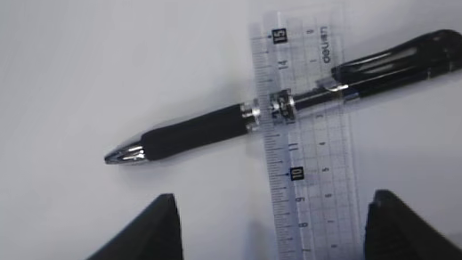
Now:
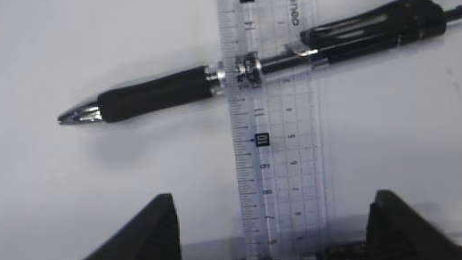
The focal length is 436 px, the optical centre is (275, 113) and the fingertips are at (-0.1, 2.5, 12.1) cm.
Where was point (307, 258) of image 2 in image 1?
out of view
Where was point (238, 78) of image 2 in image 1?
[272, 115]
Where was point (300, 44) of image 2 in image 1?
[331, 80]
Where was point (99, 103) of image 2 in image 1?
[142, 142]
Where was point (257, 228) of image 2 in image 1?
out of view
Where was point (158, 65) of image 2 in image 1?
[196, 104]
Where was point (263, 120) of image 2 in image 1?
[297, 155]
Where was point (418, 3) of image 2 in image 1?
[447, 36]
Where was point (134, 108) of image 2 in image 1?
[175, 146]
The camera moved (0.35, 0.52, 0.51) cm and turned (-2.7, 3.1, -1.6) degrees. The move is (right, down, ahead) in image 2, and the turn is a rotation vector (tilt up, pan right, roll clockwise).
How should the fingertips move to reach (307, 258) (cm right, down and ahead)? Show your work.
Match in image 1: out of view, so can't triangulate
Estimated depth ~ 17.0 cm
Right of the camera = (x - centre x) * depth / focal length = (307 - 275) * 17.0 / 436 = 1.2 cm
Down from the camera = (y - centre y) * depth / focal length = (258 - 113) * 17.0 / 436 = 5.7 cm
From the fingertips = (right, down, depth) - fingertips = (1.2, 5.7, 17.0) - (-0.1, 2.5, 12.1) = (1.3, 3.2, 4.9) cm
Between the fingers? no
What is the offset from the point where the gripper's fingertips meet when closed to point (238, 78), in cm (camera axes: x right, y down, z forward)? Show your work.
Match in image 1: (272, 115)
Lens distortion: small
With the camera's turn undone = (272, 115) rotated by (2.7, -3.1, 1.6) degrees = (249, 94)
Parallax in y = 94 - 78 = 16 px
Pixels from centre = 94 - 113 = -19 px
Depth = (focal length * move down - pixels from centre * move ahead) / parallax = (436 * 0.52 - (-19) * 0.51) / 16 = (226.72 - (-9.69)) / 16 = 236.41 / 16 = 14.8 cm
Right of the camera = (x - centre x) * depth / focal length = (238 - 275) * 14.8 / 436 = -1.3 cm
Down from the camera = (y - centre y) * depth / focal length = (78 - 113) * 14.8 / 436 = -1.2 cm
From the fingertips = (right, down, depth) - fingertips = (-1.3, -1.2, 14.8) - (-0.1, 2.5, 12.1) = (-1.2, -3.7, 2.7) cm
Between the fingers? no
